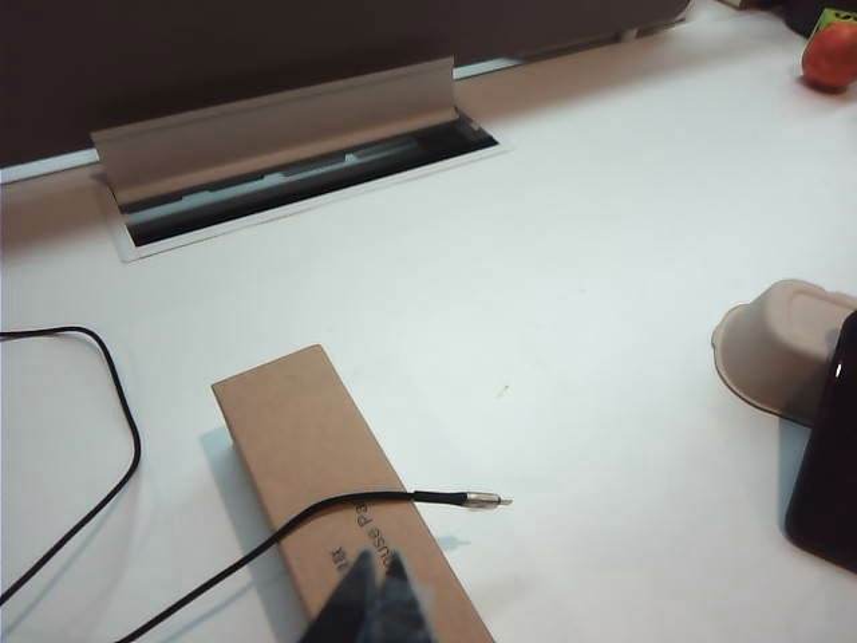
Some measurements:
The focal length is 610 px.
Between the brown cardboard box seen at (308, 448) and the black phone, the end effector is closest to the brown cardboard box.
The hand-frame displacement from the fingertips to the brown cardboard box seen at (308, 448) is 6.2 cm left, 13.5 cm down and 18.5 cm forward.
